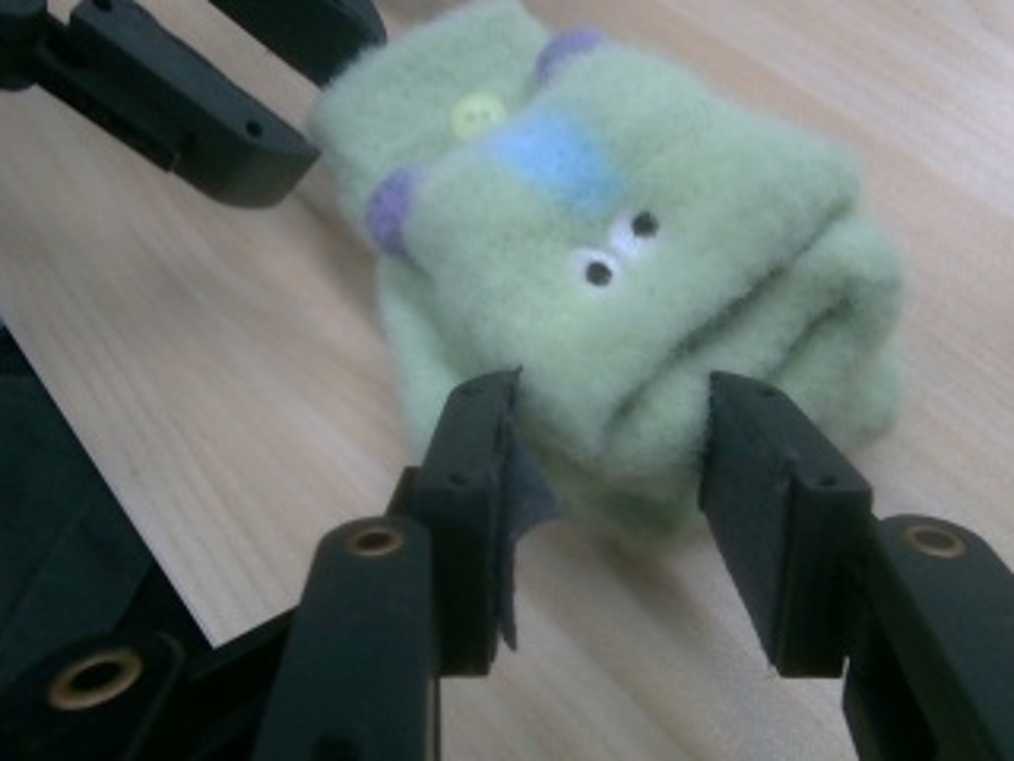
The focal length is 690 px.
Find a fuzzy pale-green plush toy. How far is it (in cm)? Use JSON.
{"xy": [628, 245], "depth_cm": 11.4}
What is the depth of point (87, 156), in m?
0.189
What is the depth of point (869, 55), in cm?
18.6
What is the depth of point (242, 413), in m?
0.152
